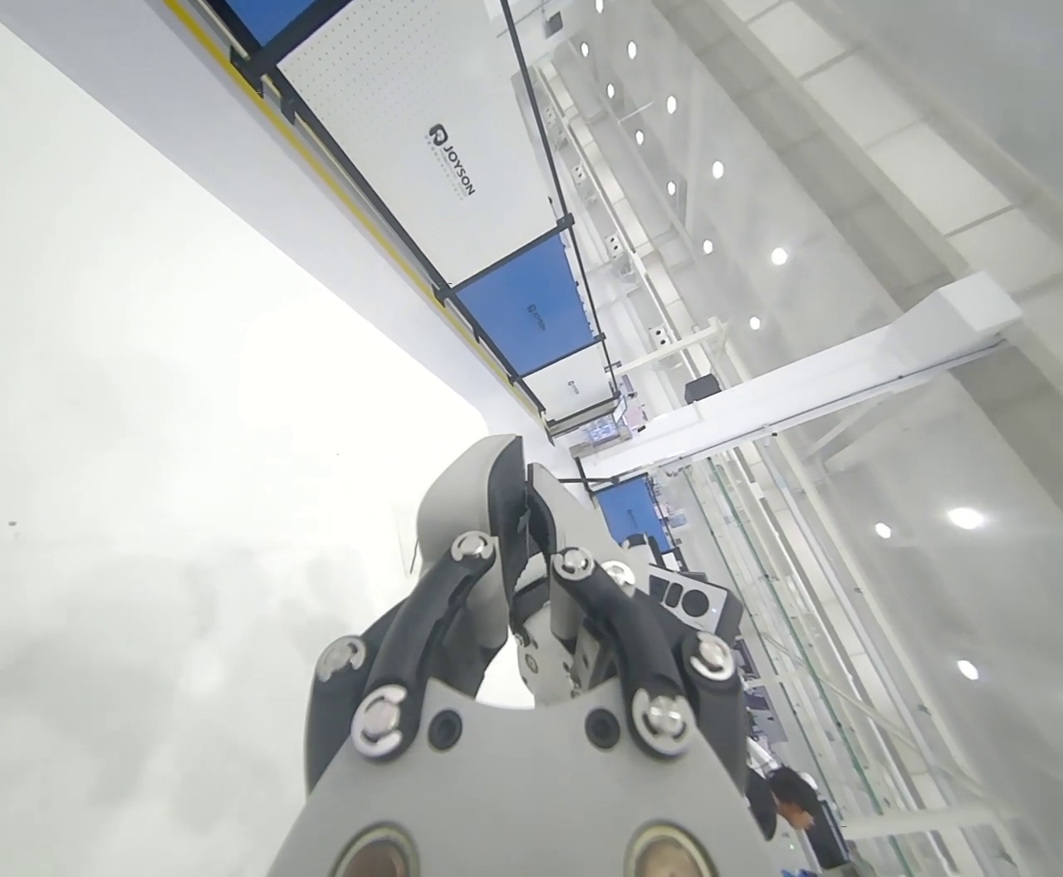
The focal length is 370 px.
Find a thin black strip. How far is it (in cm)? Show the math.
Pixel: (566, 220)
Edge pixels: (451, 295), (572, 218)
Size in the image = √((572 − 451)² + (295 − 218)²) = 143 px
Physical size ≈ 81.6 cm
Distance = focal length × physical size ÷ size in the image = 370 × 81.6 ÷ 143 = 211.1 cm
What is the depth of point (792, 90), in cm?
275.3
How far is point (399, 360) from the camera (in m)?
0.51
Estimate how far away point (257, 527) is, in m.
0.25
